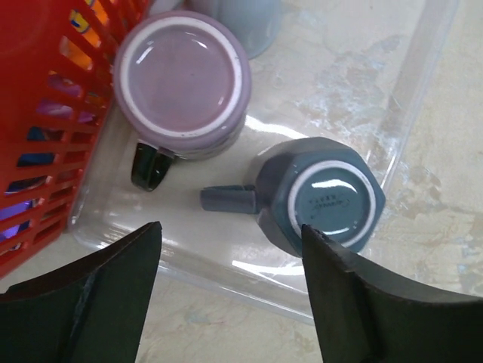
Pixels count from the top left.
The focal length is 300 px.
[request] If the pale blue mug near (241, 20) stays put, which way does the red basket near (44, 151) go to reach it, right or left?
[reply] right
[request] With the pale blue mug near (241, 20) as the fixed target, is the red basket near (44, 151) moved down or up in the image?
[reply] up
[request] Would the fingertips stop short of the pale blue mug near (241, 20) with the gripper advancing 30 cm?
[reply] no
